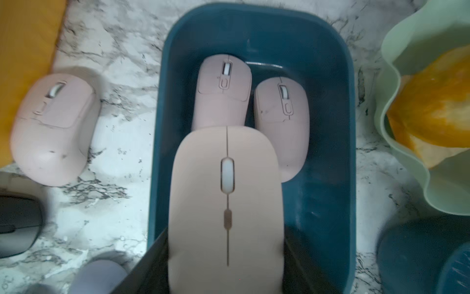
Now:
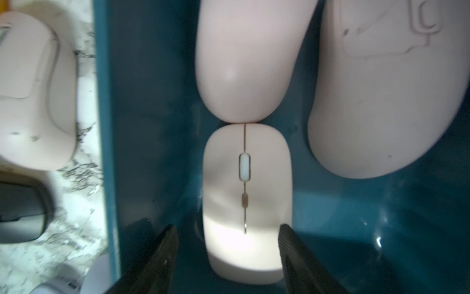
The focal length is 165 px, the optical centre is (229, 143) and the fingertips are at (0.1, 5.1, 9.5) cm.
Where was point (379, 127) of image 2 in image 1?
[278, 152]
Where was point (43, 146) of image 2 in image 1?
[66, 163]
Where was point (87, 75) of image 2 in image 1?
[106, 115]
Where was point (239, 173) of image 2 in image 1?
[221, 184]
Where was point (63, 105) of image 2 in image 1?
[86, 134]
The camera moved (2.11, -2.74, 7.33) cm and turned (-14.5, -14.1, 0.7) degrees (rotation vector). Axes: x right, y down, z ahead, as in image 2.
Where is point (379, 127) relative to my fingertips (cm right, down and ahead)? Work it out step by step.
Same point in image 1: (278, 152)
Lens distortion: small
Corrected for the turn = (278, 152) rotated by (14.5, 14.1, -0.7) degrees = (328, 107)
Shift in x = 328 - 379 = -51 px
Pixels from centre = 328 - 229 = 99 px
Depth = (focal length * move right - pixels from centre * move ahead) / shift = (165 * 2.11 - 99 * 7.33) / (-51) = (348.15 - 725.67) / (-51) = -377.52 / (-51) = 7.4 cm
Right of the camera = (x - centre x) * depth / focal length = (379 - 229) * 7.4 / 165 = 6.7 cm
Down from the camera = (y - centre y) * depth / focal length = (127 - 143) * 7.4 / 165 = -0.7 cm
From the fingertips = (right, down, depth) - fingertips = (6.7, -0.7, 7.4) - (0.1, 5.1, 9.5) = (6.6, -5.8, -2.1) cm
If I closed now, would that point be between the fingertips? no
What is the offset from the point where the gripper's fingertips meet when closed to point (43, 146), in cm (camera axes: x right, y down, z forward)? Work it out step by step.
Same point in image 1: (66, 163)
Lens distortion: small
Corrected for the turn = (66, 163) rotated by (14.5, 14.1, -0.7) degrees = (132, 122)
Shift in x = 132 - 43 = 89 px
Pixels from centre = 132 - 229 = -97 px
Depth = (focal length * move right - pixels from centre * move ahead) / shift = (165 * 2.11 - (-97) * 7.33) / 89 = (348.15 - (-711.01)) / 89 = 1059.16 / 89 = 11.9 cm
Right of the camera = (x - centre x) * depth / focal length = (43 - 229) * 11.9 / 165 = -13.4 cm
Down from the camera = (y - centre y) * depth / focal length = (146 - 143) * 11.9 / 165 = 0.2 cm
From the fingertips = (right, down, depth) - fingertips = (-13.4, 0.2, 11.9) - (0.1, 5.1, 9.5) = (-13.5, -4.9, 2.4) cm
If I closed now, would that point be between the fingertips? no
